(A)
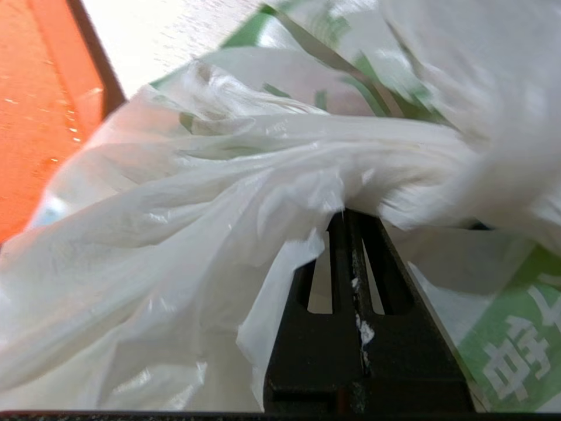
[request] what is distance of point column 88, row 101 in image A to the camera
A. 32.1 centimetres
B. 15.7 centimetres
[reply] A.
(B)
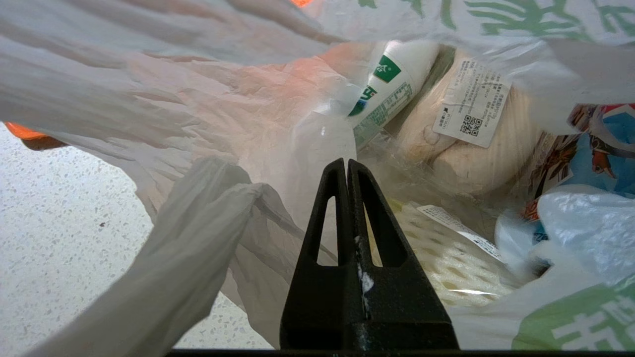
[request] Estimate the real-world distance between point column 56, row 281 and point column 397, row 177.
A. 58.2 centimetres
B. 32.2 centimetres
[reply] B.
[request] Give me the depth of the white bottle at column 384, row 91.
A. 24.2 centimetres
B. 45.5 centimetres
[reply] A.
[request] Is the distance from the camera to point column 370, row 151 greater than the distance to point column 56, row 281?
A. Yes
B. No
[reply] B.
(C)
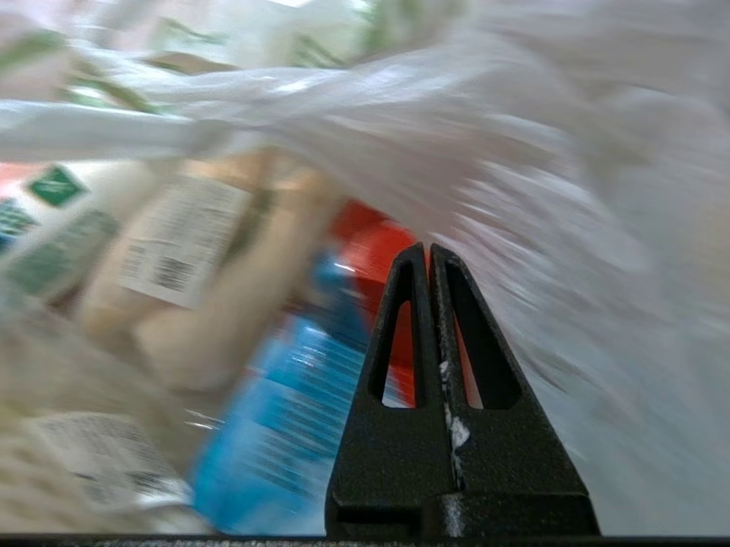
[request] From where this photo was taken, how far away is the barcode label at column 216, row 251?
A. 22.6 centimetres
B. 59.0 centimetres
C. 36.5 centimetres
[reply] A.
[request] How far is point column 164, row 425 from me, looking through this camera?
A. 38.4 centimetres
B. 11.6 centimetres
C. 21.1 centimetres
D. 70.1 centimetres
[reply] C.
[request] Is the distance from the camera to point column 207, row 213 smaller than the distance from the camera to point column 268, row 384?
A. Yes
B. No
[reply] B.
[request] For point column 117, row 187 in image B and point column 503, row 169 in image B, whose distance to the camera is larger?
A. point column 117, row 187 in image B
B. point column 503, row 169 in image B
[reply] A.
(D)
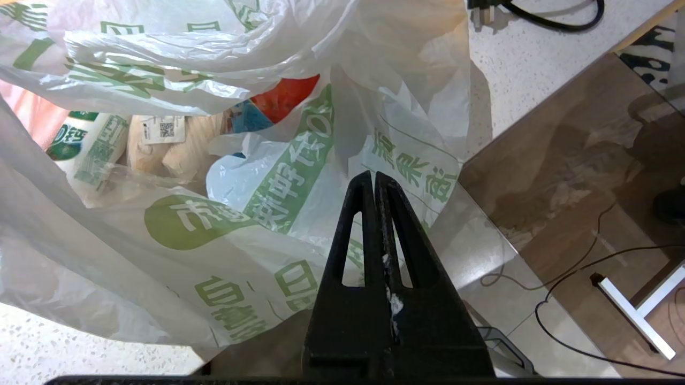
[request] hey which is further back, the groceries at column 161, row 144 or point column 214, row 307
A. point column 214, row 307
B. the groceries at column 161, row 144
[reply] B.
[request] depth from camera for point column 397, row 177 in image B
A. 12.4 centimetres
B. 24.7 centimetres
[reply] B.
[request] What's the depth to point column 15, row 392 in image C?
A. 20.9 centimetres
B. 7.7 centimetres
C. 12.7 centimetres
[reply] A.
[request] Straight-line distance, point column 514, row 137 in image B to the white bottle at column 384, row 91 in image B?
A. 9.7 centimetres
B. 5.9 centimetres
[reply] A.
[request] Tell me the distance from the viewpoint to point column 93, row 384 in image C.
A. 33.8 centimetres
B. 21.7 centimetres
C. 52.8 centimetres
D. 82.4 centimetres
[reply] B.
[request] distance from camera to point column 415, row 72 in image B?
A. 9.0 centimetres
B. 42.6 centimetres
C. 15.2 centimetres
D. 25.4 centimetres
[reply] D.
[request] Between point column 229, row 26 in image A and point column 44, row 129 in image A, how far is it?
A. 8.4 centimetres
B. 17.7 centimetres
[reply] B.
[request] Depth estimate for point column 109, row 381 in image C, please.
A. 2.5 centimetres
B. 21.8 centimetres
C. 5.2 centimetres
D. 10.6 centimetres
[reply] B.
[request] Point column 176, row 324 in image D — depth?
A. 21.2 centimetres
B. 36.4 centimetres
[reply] A.
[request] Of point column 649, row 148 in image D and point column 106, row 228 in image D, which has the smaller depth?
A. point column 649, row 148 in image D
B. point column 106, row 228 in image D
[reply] B.
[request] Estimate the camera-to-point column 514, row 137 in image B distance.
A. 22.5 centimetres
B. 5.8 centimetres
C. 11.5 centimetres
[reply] A.
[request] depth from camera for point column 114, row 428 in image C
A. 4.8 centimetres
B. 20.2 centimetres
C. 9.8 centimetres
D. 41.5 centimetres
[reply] B.
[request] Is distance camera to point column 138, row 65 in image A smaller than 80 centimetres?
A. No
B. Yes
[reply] B.
